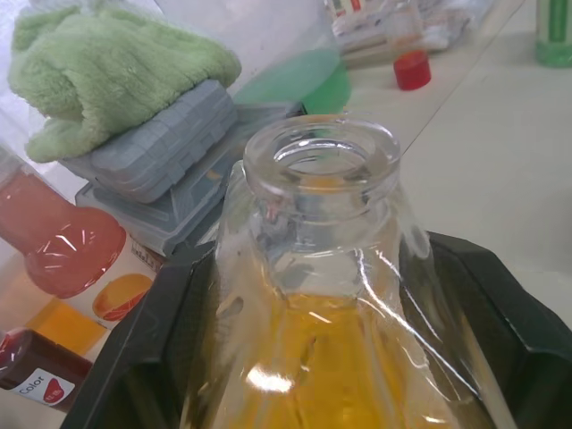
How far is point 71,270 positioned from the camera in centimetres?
21.6

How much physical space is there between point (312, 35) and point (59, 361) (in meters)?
0.388

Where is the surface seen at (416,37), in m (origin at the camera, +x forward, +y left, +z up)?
(0.373, -0.138, 0.191)

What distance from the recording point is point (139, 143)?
26.1 cm

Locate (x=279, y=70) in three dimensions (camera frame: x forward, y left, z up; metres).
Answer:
(0.388, 0.008, 0.161)

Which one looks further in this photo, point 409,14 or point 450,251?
point 409,14

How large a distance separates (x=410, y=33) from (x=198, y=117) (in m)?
0.249

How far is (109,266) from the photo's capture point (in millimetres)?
229

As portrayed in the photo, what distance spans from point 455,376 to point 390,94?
0.407m

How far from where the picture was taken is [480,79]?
0.364m

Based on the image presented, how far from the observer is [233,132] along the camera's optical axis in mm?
316

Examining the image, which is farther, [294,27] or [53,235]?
[294,27]

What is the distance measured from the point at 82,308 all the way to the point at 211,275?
0.192 m

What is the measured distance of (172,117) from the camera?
272 millimetres

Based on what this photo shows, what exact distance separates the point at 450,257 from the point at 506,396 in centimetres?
2.7

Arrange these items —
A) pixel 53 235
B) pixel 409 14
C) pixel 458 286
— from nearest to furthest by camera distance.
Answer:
1. pixel 458 286
2. pixel 53 235
3. pixel 409 14

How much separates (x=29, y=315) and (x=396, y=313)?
305mm

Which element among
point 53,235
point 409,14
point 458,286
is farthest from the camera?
point 409,14

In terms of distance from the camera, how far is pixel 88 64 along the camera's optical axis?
23.4cm

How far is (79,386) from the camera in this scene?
0.839 ft

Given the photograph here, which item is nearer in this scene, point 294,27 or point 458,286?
point 458,286

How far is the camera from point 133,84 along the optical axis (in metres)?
0.259

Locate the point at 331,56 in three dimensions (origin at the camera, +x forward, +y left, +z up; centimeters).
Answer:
(41.7, -5.3, 18.9)
